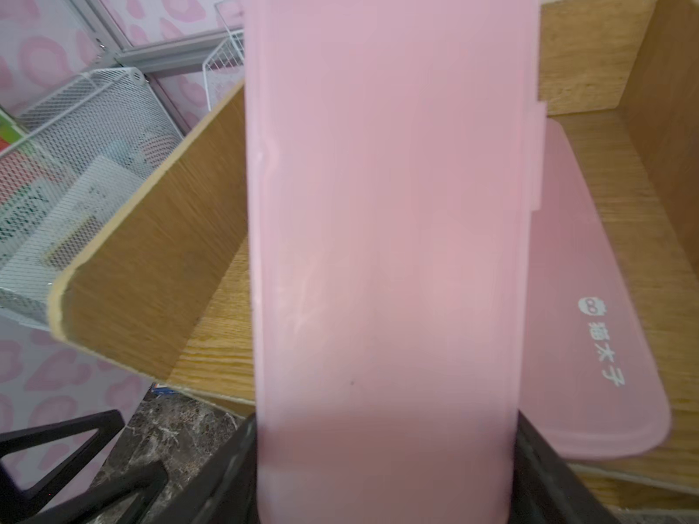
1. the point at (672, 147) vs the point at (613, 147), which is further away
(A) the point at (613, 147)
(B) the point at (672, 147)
A
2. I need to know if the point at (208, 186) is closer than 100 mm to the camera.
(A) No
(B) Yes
A
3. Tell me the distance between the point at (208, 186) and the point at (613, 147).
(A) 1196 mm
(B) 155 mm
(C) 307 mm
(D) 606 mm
C
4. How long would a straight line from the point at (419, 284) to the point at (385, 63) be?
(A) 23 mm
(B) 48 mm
B
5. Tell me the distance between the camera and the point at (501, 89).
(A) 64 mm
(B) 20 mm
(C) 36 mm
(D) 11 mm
A
